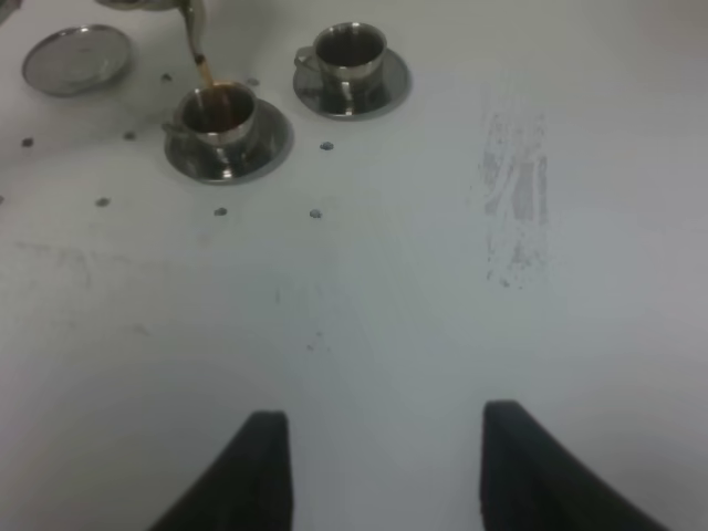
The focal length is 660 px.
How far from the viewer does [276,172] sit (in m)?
0.513

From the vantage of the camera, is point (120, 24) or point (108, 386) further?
point (120, 24)

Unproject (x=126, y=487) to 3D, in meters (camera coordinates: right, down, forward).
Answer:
(-0.124, 0.119, 0.370)

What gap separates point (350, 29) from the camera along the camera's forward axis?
548mm

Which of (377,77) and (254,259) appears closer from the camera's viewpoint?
(254,259)

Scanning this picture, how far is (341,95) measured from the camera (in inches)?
21.38

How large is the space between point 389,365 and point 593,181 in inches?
8.27

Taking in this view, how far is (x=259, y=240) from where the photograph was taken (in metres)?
0.472

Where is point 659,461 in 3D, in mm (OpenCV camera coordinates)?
(165, 103, 360)

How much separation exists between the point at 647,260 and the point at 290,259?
237 millimetres

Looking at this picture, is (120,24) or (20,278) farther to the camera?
(120,24)

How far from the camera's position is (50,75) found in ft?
1.927

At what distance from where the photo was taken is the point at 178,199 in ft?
1.644

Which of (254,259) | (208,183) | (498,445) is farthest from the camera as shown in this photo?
(208,183)

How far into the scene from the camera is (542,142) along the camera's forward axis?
51.4 cm

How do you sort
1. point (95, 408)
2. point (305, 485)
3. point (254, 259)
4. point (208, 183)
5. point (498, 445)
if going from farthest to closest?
point (208, 183) → point (254, 259) → point (95, 408) → point (305, 485) → point (498, 445)

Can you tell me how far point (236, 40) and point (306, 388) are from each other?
1.213ft

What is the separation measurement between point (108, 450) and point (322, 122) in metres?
0.299

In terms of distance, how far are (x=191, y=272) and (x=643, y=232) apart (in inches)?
12.11

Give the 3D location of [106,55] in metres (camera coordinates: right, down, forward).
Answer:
(-0.219, -0.192, 0.602)

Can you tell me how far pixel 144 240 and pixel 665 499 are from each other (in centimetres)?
36.5

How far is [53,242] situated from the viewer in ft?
1.583

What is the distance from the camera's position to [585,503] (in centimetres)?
8.3
